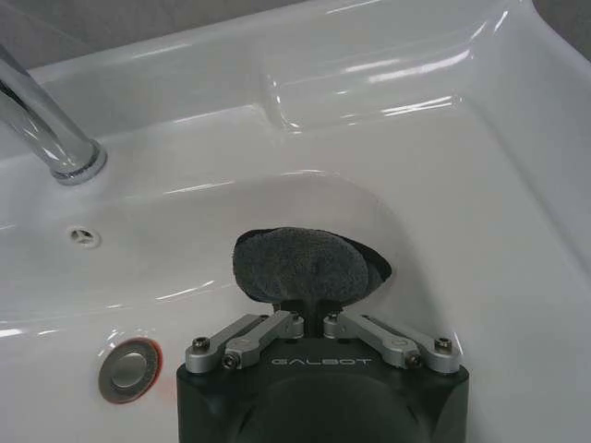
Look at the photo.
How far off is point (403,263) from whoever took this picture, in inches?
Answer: 8.6in.
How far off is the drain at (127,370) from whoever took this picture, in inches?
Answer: 13.0in.
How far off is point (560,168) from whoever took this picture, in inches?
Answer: 8.4in.
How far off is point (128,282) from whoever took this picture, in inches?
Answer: 13.2in.
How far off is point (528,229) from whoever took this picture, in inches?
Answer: 8.2in.
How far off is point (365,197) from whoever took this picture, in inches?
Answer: 10.0in.
